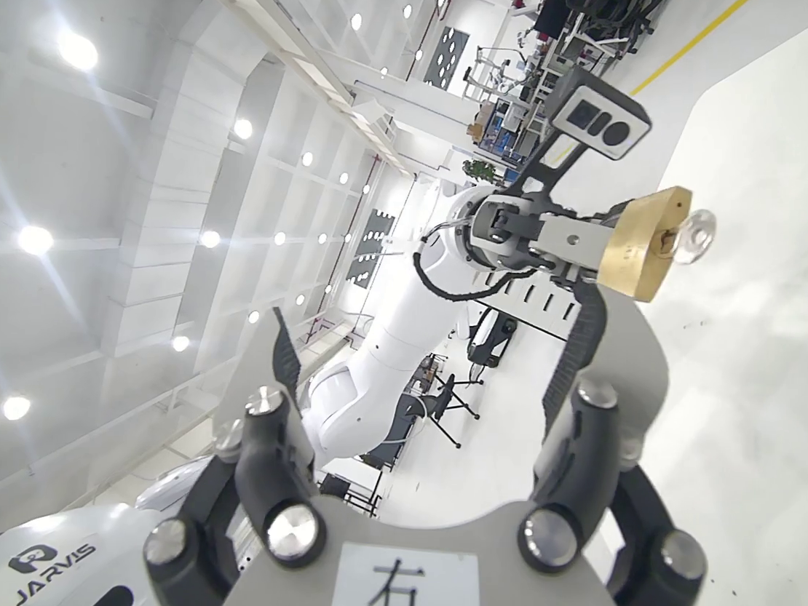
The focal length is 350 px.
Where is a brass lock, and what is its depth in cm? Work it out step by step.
Pixel: (643, 243)
Edge pixels: (615, 226), (674, 249)
Size in the image = sqrt((674 - 615)^2 + (249 - 226)^2) = 63 px
True size ≈ 2.6 cm
Distance = focal length * true size / size in the image = 350 * 2.6 / 63 = 14.4 cm
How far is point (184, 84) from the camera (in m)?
2.893
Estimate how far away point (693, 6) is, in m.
2.419
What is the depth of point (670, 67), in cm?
246.5
